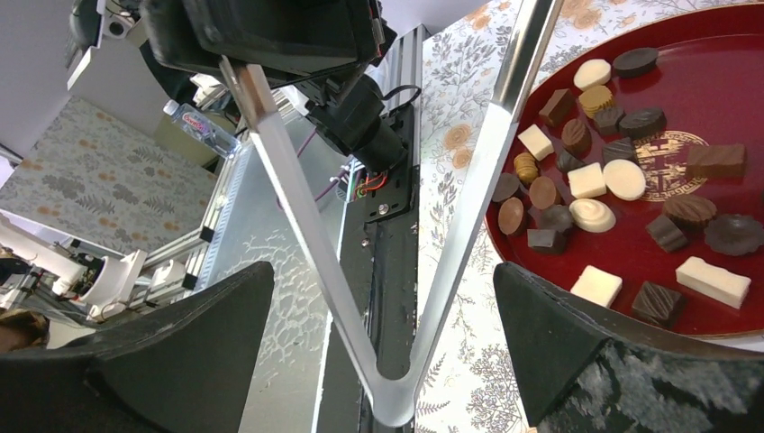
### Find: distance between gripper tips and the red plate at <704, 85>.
approx. 35.9cm

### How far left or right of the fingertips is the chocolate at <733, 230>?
23.2cm to the right

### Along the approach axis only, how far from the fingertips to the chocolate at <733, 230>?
approx. 7.8cm

